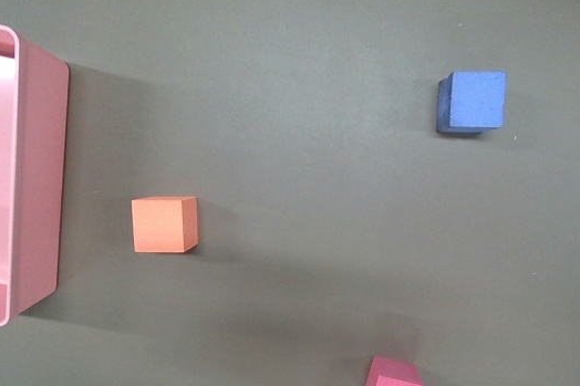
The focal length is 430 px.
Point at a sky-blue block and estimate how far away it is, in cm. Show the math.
Pixel: (472, 95)
Edges: (438, 102), (504, 102)
Span in pixels = 504 - 438 = 66 px
Real span ≈ 7.1 cm
Distance from the camera = focal length × real span / span in pixels = 430 × 7.1 / 66 = 46.3 cm
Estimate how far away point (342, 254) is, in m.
0.564
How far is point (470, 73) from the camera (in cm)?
46.0
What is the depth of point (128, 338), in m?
0.596
